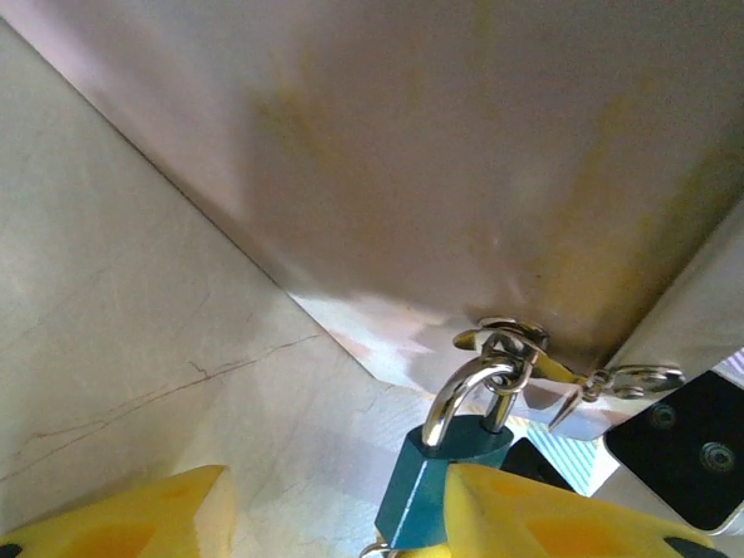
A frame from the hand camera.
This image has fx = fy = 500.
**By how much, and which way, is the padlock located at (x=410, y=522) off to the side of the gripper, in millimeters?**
14 millimeters to the right

